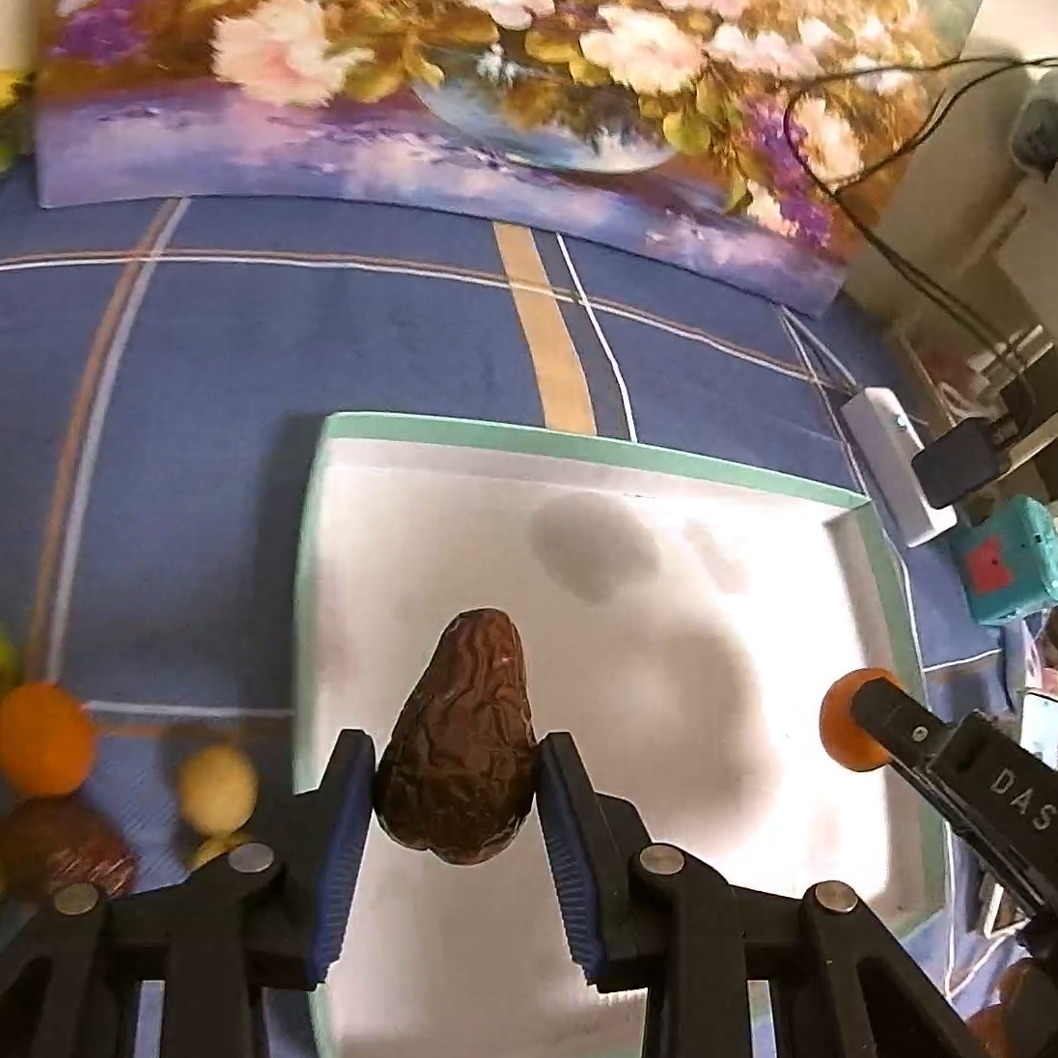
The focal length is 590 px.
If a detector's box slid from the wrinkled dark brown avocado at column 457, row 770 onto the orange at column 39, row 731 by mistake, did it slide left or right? left
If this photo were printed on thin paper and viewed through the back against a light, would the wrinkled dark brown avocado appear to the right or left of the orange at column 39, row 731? left
